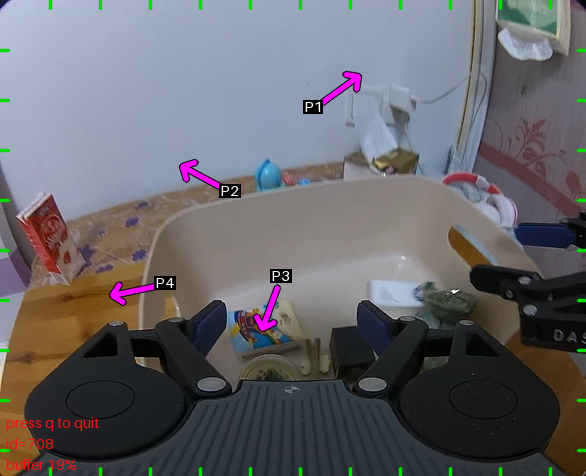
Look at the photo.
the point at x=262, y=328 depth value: 9.5 in.
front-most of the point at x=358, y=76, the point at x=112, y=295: The point at x=112, y=295.
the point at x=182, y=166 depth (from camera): 19.4 in.
